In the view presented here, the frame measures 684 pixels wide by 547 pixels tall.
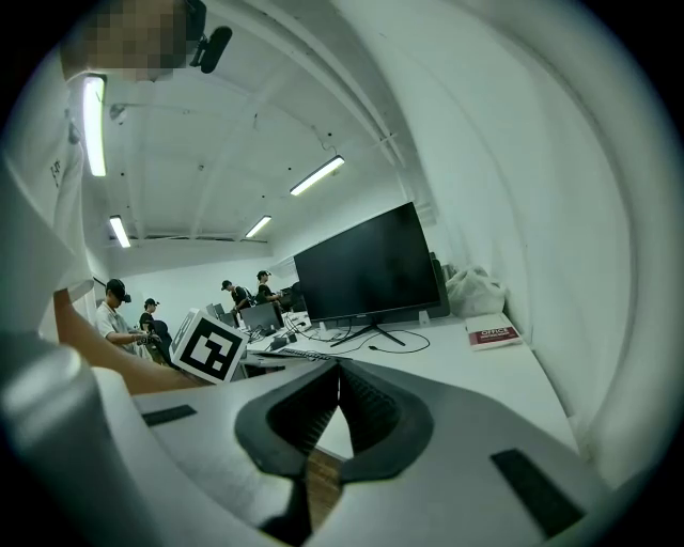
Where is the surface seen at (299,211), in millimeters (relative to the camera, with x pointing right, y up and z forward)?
(-1150, 1812, 4107)

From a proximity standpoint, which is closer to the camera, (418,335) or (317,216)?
(418,335)

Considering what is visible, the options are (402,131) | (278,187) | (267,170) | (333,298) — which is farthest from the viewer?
(278,187)

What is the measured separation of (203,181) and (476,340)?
386.4 centimetres

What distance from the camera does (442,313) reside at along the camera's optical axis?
0.571 meters

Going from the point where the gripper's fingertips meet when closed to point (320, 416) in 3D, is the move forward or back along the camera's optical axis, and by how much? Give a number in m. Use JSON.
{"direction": "back", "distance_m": 0.026}

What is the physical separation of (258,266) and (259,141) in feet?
11.916

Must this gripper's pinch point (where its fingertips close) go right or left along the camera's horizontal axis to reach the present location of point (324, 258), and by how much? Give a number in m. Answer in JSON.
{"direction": "left", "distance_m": 0.071}

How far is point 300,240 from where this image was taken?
427.0 cm

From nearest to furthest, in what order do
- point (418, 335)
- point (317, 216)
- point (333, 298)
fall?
point (418, 335), point (333, 298), point (317, 216)

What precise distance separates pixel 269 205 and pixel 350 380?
4.429m

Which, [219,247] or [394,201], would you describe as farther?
[219,247]

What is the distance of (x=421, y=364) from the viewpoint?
37.6 centimetres

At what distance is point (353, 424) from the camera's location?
85 millimetres

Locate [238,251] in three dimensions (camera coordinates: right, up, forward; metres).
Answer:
(-3.184, 0.815, 4.456)

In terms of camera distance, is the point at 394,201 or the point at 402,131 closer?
the point at 402,131

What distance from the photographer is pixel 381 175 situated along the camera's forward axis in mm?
2887

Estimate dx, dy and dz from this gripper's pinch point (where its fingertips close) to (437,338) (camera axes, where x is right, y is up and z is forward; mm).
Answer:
(319, -144, 362)

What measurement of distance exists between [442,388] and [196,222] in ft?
15.741

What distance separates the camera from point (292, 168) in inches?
106.88

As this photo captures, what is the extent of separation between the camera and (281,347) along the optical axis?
82.1cm

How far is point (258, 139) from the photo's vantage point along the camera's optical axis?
6.104ft

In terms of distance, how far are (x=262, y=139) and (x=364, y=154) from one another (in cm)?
185.8

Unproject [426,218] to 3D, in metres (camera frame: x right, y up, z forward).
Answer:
(1.638, 1.156, 2.826)

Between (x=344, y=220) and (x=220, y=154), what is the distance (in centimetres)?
265.5

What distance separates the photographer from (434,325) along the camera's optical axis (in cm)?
55.6

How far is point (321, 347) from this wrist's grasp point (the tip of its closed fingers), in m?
0.650
